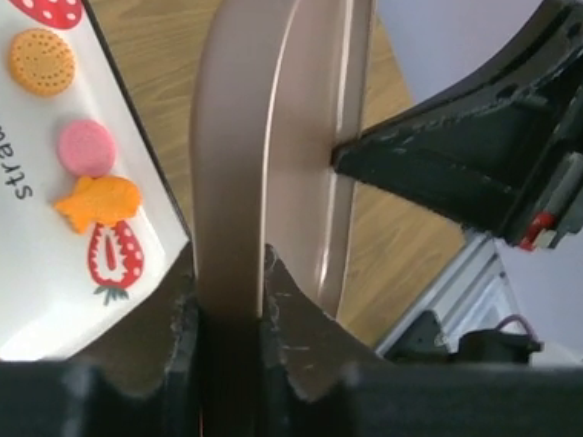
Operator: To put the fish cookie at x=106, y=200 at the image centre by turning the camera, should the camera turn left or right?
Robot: Left
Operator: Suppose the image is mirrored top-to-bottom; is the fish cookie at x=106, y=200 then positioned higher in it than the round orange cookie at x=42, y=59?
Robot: Yes
